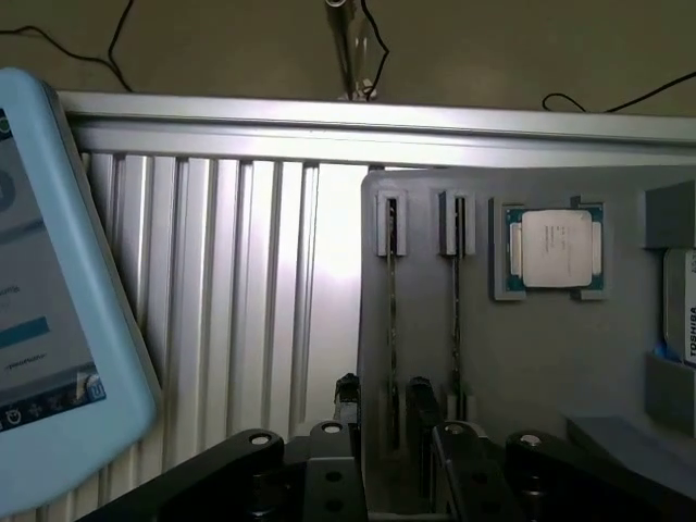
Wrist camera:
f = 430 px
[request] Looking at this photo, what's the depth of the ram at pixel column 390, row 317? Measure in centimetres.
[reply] 24.7 cm
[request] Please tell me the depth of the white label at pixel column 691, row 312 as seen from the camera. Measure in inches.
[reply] 8.4 in
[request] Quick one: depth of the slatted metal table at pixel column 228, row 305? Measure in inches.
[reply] 10.3 in
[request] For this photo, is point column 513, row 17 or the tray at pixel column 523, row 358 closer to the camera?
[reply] the tray at pixel column 523, row 358
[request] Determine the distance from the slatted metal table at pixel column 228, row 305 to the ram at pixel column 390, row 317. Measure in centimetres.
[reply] 9.8 cm
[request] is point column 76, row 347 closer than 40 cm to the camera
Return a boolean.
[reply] true
